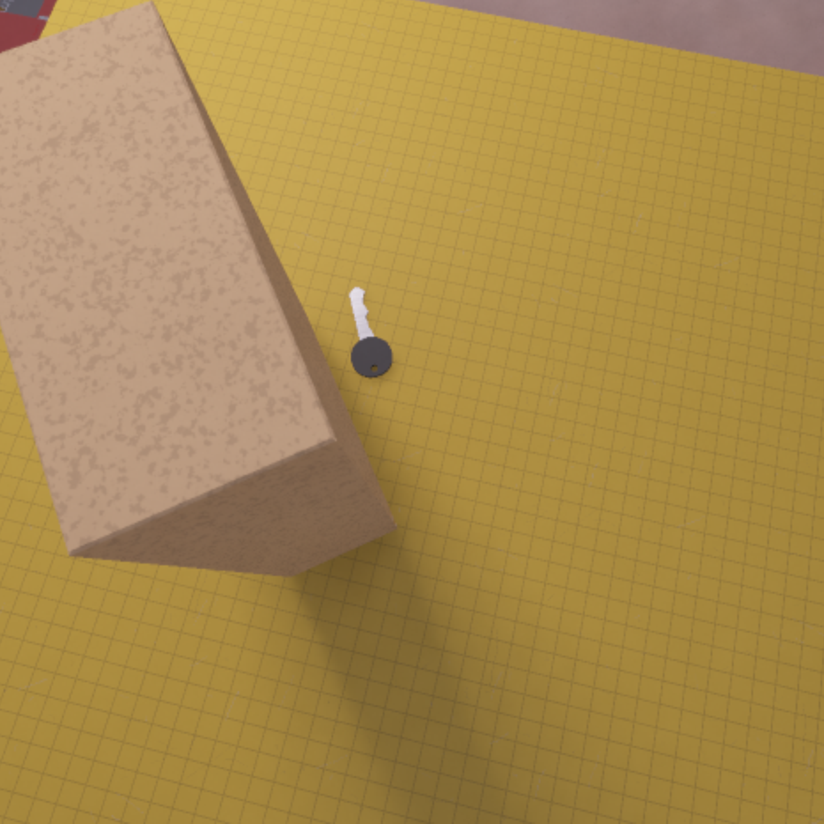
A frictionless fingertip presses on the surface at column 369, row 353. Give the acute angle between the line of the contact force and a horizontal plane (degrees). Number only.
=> 90
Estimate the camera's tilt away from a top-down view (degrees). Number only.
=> 15
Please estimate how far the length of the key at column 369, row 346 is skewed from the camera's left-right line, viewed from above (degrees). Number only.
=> 86
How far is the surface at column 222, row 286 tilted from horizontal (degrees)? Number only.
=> 0
